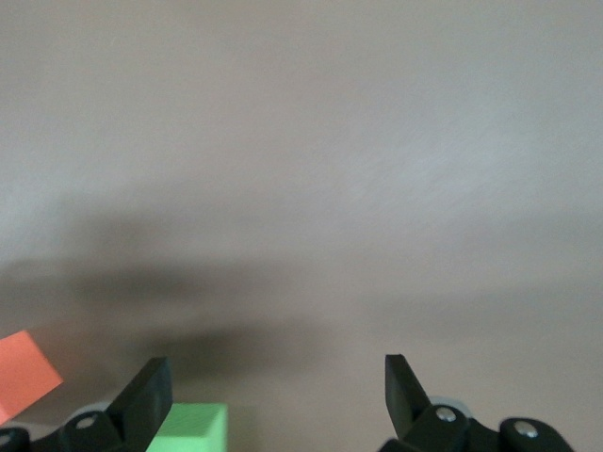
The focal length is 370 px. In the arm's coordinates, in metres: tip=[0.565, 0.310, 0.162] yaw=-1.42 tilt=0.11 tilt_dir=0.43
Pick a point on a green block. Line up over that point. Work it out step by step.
Green block: at (193, 427)
Spot straight below the gripper: (296, 293)
Error right in the picture ≈ -0.081 m
Error up in the picture ≈ -0.098 m
Picture right, in the arm's axes = (cos(yaw), sin(yaw)) = (cos(-1.42), sin(-1.42)) = (0.150, -0.989)
Picture up, in the arm's axes = (-sin(yaw), cos(yaw)) = (0.989, 0.150)
Move = error right · picture right + error up · picture up = -0.081 · (0.150, -0.989) + (-0.098) · (0.989, 0.150) = (-0.109, 0.065) m
Target = tip + move = (0.565, 0.310) + (-0.109, 0.065) = (0.456, 0.375) m
Distance to move = √((-0.109)² + 0.065²) = 0.127 m
Lined up already (within 0.02 m)? 0.127 ≥ 0.02, so no
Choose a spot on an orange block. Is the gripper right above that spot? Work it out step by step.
Orange block: at (28, 377)
Spot straight below the gripper: (296, 293)
Error right in the picture ≈ -0.226 m
Error up in the picture ≈ -0.064 m
Picture right, in the arm's axes = (cos(yaw), sin(yaw)) = (cos(-1.42), sin(-1.42)) = (0.150, -0.989)
Picture up, in the arm's axes = (-sin(yaw), cos(yaw)) = (0.989, 0.150)
Move = error right · picture right + error up · picture up = -0.226 · (0.150, -0.989) + (-0.064) · (0.989, 0.150) = (-0.097, 0.214) m
Target = tip + move = (0.565, 0.310) + (-0.097, 0.214) = (0.468, 0.524) m
Distance to move = √((-0.097)² + 0.214²) = 0.235 m
Lined up (within 0.02 m)? 0.235 ≥ 0.02, so no
